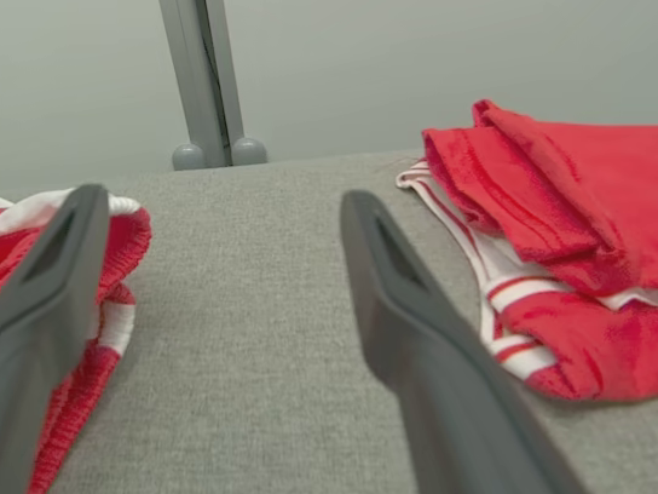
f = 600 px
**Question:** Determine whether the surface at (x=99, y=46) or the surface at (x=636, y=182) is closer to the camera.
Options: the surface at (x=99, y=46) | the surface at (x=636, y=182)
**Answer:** the surface at (x=636, y=182)

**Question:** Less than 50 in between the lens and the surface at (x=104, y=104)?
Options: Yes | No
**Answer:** Yes

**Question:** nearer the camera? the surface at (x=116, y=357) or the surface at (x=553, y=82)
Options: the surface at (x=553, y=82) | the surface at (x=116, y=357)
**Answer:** the surface at (x=116, y=357)

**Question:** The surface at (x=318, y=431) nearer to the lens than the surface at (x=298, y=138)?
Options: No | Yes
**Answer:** Yes

